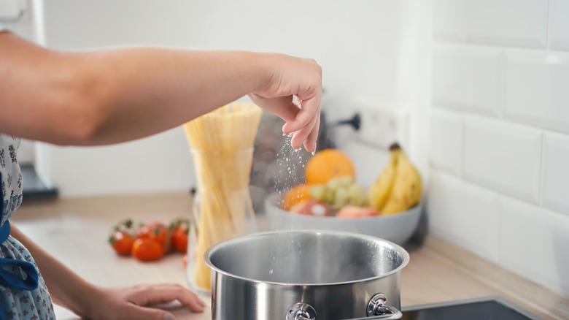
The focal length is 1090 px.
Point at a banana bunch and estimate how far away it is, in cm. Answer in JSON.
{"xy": [396, 185], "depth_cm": 176.1}
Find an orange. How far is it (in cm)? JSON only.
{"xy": [328, 166], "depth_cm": 191.2}
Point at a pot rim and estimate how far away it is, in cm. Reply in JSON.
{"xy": [304, 231], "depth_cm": 141.6}
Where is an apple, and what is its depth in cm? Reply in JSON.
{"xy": [314, 208], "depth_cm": 174.5}
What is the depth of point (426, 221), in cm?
182.2
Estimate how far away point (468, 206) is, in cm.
169.8
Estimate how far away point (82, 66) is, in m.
1.076
